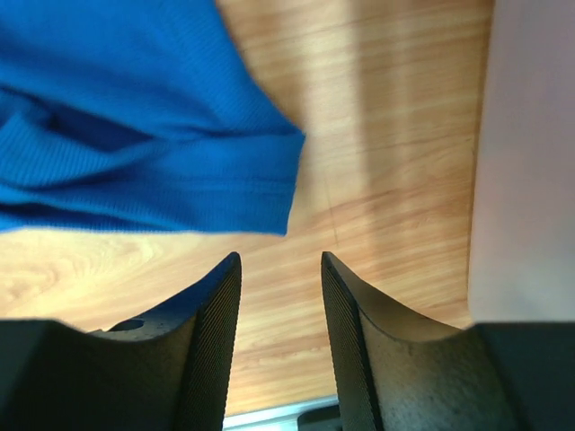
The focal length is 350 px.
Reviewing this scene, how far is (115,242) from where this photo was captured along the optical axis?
0.601ft

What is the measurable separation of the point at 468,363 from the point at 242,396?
0.849ft

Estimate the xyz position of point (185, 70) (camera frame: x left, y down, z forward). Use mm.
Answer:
(39, -58, 139)

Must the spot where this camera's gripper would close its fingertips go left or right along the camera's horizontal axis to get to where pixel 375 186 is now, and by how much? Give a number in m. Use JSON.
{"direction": "right", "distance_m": 0.048}

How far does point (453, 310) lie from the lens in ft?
0.746

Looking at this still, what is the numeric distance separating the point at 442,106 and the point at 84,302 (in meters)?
0.219

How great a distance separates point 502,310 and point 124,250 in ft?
0.715

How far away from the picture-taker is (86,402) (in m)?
0.040

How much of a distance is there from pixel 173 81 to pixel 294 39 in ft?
0.171

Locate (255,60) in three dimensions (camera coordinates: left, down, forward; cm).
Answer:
(1.2, -6.4, 14.4)

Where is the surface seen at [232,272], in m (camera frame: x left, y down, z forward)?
(0.018, 0.021, 0.122)

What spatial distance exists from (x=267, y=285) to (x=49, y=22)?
158 mm

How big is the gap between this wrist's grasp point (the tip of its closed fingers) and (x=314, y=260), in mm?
53

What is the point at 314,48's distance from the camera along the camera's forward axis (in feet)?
0.472

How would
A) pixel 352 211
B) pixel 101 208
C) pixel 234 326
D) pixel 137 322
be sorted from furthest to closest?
pixel 352 211 → pixel 101 208 → pixel 234 326 → pixel 137 322

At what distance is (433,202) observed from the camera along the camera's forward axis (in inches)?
7.27

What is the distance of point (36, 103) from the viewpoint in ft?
0.447

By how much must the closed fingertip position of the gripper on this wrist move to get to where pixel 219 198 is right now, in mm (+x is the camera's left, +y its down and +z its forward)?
(29, -27, 15)

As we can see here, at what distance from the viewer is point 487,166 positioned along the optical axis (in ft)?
0.563

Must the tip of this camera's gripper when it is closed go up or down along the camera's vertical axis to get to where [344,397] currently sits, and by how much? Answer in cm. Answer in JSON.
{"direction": "down", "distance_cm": 2.9}

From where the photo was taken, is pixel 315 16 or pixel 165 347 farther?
pixel 315 16

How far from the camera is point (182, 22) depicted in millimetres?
132

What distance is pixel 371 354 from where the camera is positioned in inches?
2.49

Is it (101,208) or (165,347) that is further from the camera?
(101,208)

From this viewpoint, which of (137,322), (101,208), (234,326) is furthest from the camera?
(101,208)

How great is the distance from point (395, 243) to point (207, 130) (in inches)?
4.71

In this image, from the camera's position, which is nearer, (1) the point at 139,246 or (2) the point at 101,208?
(2) the point at 101,208
